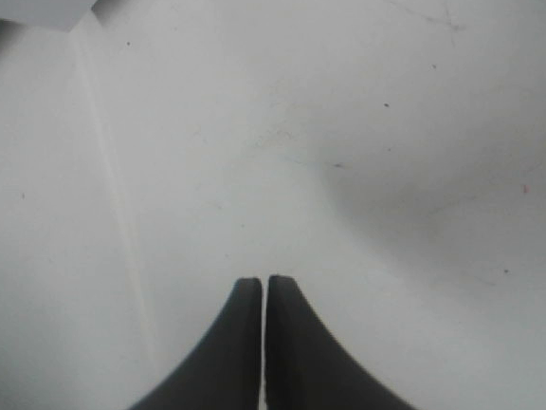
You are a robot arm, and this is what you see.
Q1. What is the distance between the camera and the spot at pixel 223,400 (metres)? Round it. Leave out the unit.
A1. 0.07

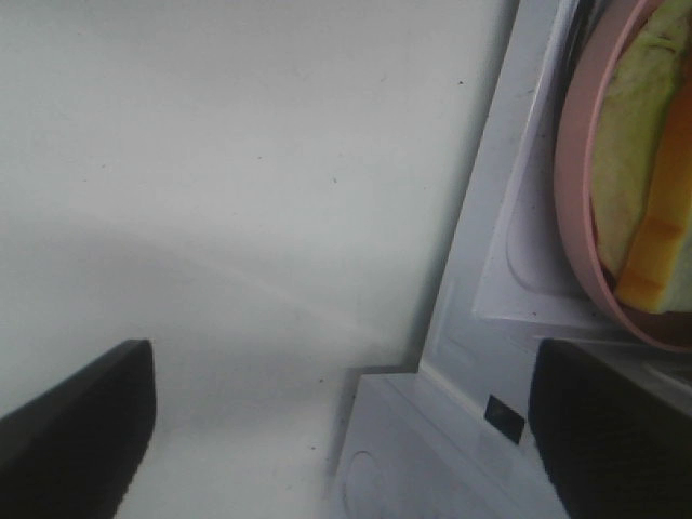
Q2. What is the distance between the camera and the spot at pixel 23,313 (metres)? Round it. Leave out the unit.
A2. 0.22

